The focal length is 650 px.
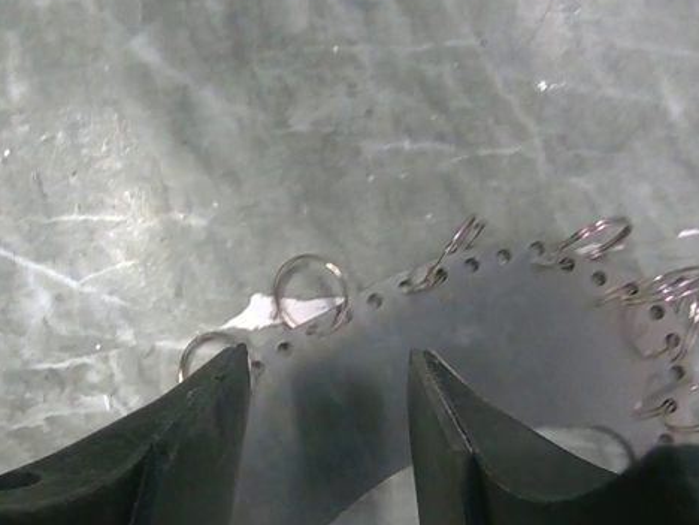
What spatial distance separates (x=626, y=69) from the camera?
0.19 metres

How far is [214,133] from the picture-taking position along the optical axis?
0.19m

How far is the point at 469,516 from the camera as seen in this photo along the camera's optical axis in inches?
2.38

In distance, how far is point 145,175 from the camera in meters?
0.19

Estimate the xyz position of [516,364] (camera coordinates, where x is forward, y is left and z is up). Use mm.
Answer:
(183, -47, -29)

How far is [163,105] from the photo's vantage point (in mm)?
191

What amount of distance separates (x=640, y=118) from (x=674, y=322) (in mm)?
59

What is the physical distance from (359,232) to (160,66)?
7.6 cm

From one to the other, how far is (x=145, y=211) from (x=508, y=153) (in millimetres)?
106

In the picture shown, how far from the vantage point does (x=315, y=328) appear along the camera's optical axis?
185 millimetres

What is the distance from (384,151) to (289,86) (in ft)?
0.11

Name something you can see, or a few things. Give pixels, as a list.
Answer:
- keyring (601, 238)

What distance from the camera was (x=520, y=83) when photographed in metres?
0.19

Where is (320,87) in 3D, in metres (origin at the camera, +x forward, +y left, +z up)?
(0.189, 0.008, 0.050)

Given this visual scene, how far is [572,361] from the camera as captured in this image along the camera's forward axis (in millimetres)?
183
